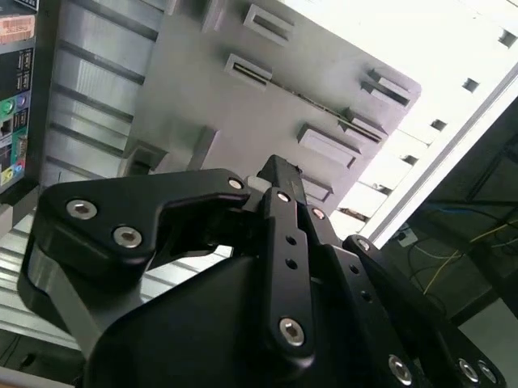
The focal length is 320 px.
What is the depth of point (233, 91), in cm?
27.6
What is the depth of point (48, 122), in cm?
28.9
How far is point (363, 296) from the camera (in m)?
0.088
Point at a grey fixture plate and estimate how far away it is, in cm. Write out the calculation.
Pixel: (191, 96)
Endpoints: (149, 66), (392, 130)
Size in pixels = sqrt((392 - 149)^2 + (130 - 66)^2) = 251 px
Physical size: about 22.0 cm
Depth = focal length * physical size / size in pixels = 320 * 22.0 / 251 = 28.0 cm
